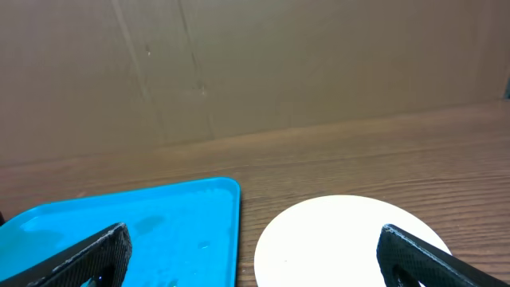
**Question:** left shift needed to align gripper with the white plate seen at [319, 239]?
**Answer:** No

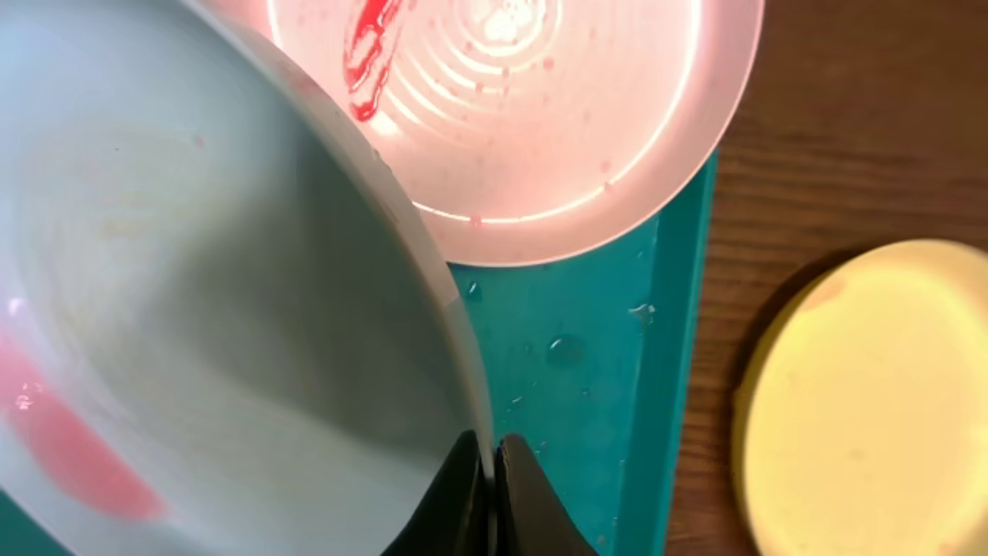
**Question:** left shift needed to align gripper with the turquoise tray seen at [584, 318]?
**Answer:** No

